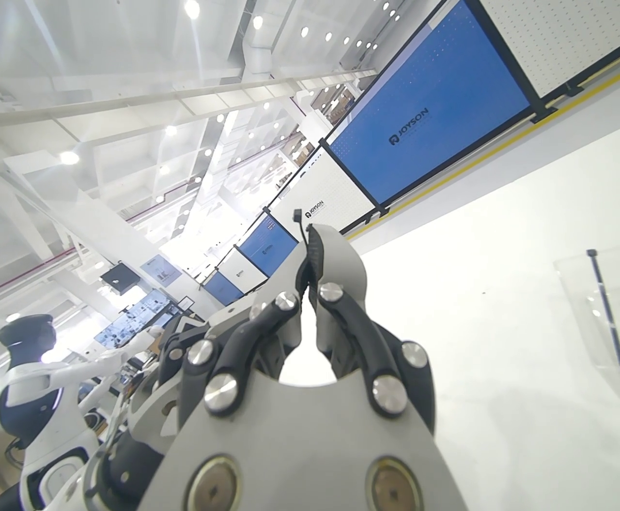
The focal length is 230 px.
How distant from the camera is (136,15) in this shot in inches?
171.23

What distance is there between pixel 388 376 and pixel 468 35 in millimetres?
2357

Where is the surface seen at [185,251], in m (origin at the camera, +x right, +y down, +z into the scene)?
(-4.328, 0.232, 7.291)

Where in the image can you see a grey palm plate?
(300, 436)

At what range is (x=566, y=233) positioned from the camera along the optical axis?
0.232 m

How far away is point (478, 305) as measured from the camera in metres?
0.248

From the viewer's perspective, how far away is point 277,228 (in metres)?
3.230

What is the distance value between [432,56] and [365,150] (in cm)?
81.7

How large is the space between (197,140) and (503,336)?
28.498 feet

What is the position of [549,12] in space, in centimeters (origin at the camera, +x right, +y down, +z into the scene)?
(133.6, -132.1, 121.4)

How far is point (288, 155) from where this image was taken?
28.191 ft

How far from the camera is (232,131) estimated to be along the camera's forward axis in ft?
25.036

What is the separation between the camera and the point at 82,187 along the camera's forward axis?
565.3 centimetres

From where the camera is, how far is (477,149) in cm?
189.6

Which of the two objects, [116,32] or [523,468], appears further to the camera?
[116,32]

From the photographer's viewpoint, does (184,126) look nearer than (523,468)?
No

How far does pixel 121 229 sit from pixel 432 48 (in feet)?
21.507

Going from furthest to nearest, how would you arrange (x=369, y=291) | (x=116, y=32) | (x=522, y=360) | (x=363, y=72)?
1. (x=363, y=72)
2. (x=116, y=32)
3. (x=369, y=291)
4. (x=522, y=360)
